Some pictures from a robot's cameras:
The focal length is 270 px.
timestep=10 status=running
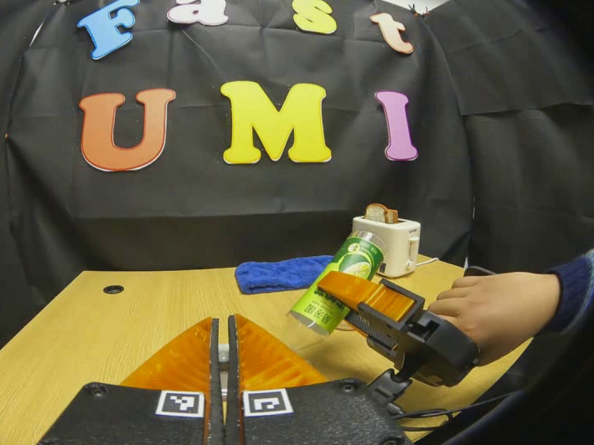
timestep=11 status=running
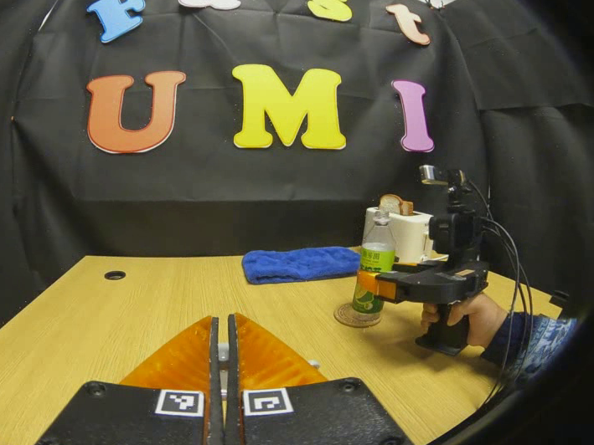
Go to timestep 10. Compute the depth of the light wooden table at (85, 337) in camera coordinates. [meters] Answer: Around 0.295 m.
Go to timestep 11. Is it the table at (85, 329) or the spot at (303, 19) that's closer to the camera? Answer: The table at (85, 329).
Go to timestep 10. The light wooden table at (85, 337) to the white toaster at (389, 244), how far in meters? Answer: Around 0.676 m.
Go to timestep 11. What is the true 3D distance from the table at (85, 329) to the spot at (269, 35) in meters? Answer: Around 0.972 m.
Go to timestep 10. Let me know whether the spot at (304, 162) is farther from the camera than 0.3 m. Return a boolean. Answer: True
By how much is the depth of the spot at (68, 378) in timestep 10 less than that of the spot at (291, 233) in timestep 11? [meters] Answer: 0.536 m.
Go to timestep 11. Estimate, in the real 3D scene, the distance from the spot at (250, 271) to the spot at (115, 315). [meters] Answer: Around 0.290 m.
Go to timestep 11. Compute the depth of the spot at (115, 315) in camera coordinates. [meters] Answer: Around 0.340 m.
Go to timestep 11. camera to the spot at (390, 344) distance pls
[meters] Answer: Around 0.354 m.
